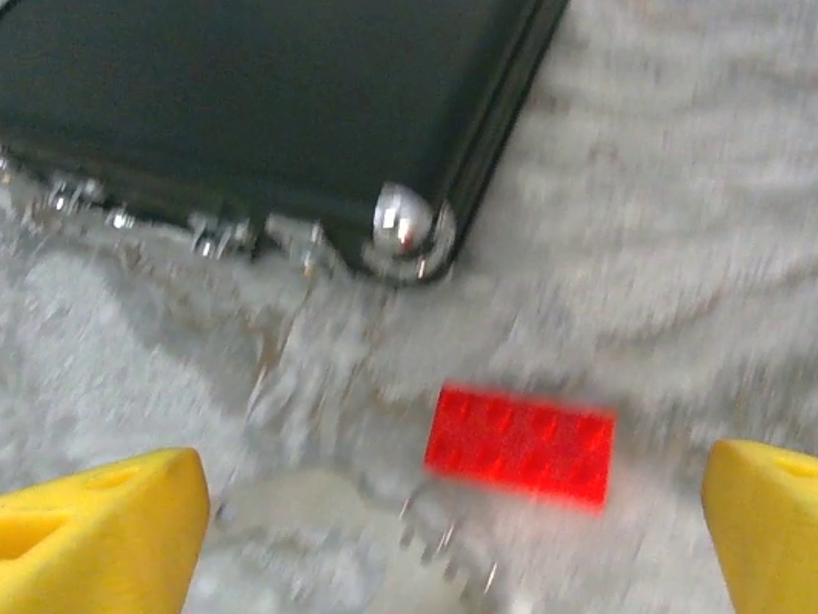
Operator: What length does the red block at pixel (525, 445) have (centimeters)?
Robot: 6.2
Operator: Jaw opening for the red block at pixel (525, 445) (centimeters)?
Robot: 3.0
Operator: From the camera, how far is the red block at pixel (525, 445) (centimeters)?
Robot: 20.7
